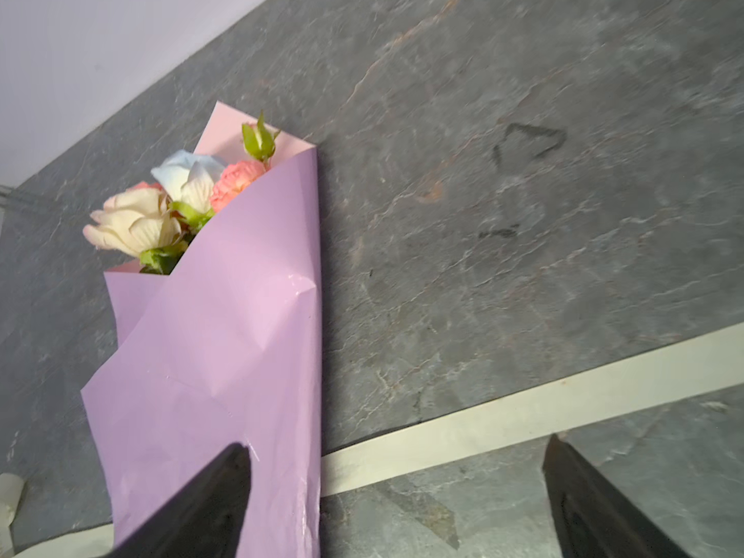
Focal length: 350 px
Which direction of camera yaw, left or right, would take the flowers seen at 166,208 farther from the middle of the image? right
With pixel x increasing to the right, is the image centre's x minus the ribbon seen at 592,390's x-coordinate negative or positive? negative
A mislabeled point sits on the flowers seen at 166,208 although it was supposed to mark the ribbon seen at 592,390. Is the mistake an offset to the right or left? left
